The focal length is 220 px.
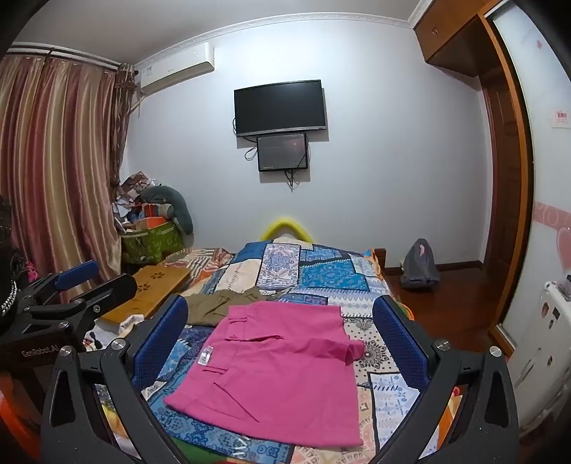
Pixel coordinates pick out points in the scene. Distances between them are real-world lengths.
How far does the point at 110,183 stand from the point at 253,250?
184.7 cm

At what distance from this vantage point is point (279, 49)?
57.28 inches

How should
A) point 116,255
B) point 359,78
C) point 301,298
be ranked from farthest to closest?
point 116,255, point 359,78, point 301,298

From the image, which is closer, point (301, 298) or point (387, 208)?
point (301, 298)

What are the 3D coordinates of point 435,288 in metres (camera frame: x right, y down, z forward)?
(1.361, 0.444, 1.518)

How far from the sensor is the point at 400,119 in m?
1.49

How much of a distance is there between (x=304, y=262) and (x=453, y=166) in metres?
1.77

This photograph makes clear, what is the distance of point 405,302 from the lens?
1.44m

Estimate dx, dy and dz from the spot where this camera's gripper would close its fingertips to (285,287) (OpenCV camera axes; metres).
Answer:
(0.026, 0.162, 0.720)

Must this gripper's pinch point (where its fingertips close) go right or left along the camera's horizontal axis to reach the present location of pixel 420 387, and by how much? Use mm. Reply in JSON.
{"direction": "right", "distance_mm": 55}

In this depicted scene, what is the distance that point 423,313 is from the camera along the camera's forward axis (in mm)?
1260

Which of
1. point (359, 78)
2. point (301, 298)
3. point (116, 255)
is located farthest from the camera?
point (116, 255)

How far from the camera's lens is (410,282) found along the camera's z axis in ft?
4.95

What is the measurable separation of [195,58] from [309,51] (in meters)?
1.06

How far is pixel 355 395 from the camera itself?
30.6 centimetres

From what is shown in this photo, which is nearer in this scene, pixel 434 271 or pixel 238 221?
pixel 434 271

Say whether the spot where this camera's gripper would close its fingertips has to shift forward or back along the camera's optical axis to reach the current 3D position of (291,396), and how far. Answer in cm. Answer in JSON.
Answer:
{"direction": "forward", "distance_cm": 15.8}

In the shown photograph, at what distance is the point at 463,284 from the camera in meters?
1.46

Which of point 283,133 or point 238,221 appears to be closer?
point 283,133

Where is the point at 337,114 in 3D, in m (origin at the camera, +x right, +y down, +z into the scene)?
(0.483, -1.019, 1.575)

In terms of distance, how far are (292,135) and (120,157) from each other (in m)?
1.85

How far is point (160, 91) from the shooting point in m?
1.73

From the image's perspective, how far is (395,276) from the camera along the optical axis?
71.05 inches

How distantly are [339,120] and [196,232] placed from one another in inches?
65.77

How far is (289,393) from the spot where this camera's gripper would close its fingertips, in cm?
27.6

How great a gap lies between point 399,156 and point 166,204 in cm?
211.7

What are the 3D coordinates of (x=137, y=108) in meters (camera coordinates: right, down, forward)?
(-1.619, -1.468, 1.810)
